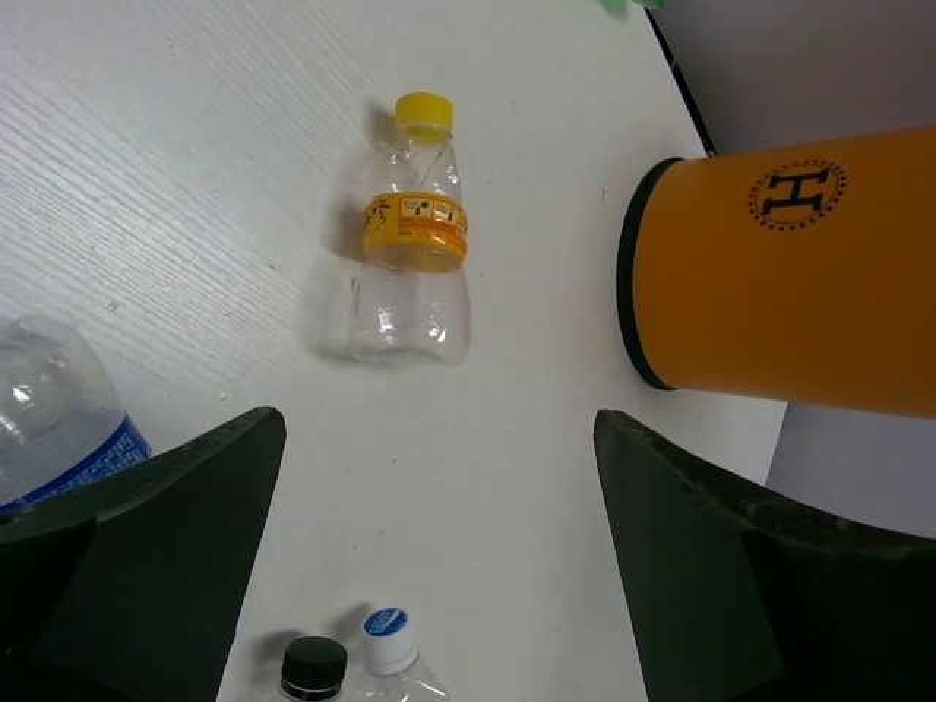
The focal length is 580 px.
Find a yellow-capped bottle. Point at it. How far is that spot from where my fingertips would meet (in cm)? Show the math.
Where the fingertips would meet: at (436, 421), depth ≈ 14.9 cm
Yellow-capped bottle: at (411, 315), depth ≈ 29.5 cm
Ahead = object depth - fingertip depth = 29.5 - 14.9 = 14.6 cm
Right of the fingertips ≈ -1.8 cm
Down from the fingertips ≈ -3.8 cm
Straight-line distance = sqrt(ahead^2 + right^2 + down^2) = sqrt(14.6^2 + (-1.8)^2 + (-3.8)^2) = 15.2 cm
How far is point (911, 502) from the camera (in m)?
0.788
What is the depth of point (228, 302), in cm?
27.6
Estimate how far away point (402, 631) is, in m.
0.315
